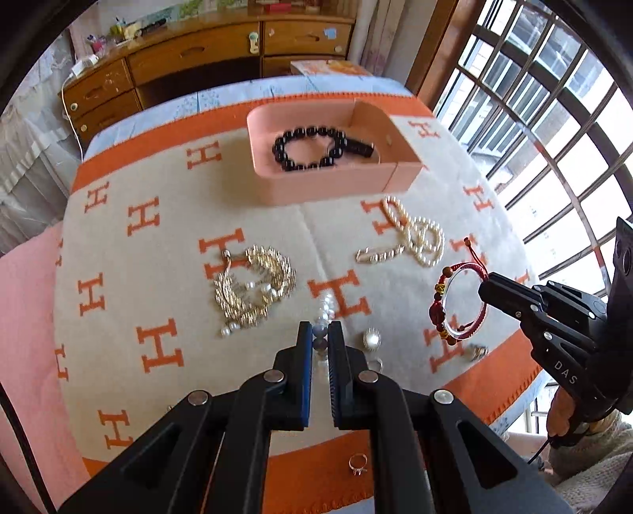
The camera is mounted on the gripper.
Could you estimate how far the pink open box located at (328,179) is from the camera? (Unit: inches) Roughly 8.8 inches from the viewpoint.
Let me know the depth of the gold ornament located at (253,288). (Unit: inches) Maybe 8.3 inches.
What's the camera's distance to the pearl earring located at (372,339)? (Unit: inches) 7.9 inches.
Let me check the distance from the gold ornament located at (253,288) to the spot at (434,106). (Unit: inches) I get 37.3 inches.
Is the spot at (338,182) more than 3.9 inches from where the picture was taken? yes
Please compare the spot at (372,400) and the orange-and-cream H-pattern blanket located at (158,237) and say which is nearer to the camera. The closer one is the spot at (372,400).
